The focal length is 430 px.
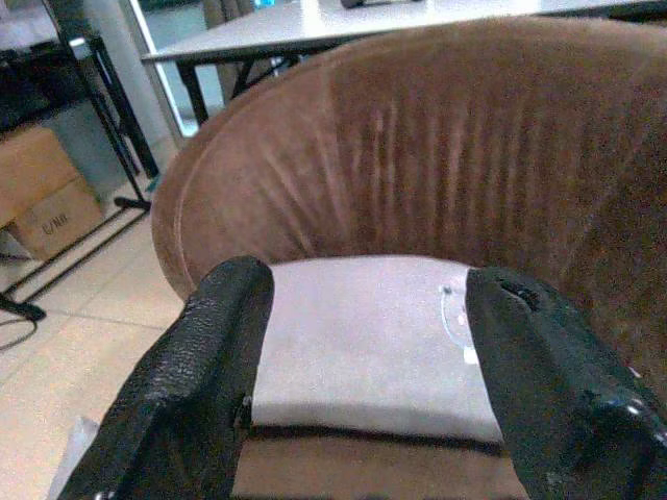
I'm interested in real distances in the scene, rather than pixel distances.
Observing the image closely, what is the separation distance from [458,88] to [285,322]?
403 mm

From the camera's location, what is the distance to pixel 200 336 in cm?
6.5

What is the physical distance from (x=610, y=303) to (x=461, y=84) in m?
0.34

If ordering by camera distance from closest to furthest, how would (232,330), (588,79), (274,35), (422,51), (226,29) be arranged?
(232,330) → (588,79) → (422,51) → (274,35) → (226,29)

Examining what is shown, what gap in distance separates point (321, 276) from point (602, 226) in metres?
0.34

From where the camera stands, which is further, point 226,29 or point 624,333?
point 226,29

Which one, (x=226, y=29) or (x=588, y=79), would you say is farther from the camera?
(x=226, y=29)

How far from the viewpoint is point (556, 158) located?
532 millimetres

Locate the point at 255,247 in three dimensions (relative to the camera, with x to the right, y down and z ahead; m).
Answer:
(-0.135, -0.006, 0.677)

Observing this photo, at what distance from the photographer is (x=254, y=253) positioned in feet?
2.23

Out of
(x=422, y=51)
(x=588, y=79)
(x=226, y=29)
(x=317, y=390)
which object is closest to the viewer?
(x=317, y=390)

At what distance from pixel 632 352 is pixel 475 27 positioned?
1.561ft

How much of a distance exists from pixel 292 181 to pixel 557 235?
0.39m

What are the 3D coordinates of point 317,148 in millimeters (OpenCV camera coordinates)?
(-37, -163, 672)

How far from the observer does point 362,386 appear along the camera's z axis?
0.42 metres

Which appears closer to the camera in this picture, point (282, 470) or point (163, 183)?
point (282, 470)

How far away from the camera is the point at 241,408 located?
2.86 inches

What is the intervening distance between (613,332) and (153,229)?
639 mm

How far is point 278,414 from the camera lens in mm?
441

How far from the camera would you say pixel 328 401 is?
42.5 centimetres

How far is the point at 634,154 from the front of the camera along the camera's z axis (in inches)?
18.55

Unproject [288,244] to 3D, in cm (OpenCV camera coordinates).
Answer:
(-8.6, -1.2, 70.3)

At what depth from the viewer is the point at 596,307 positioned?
1.697 feet
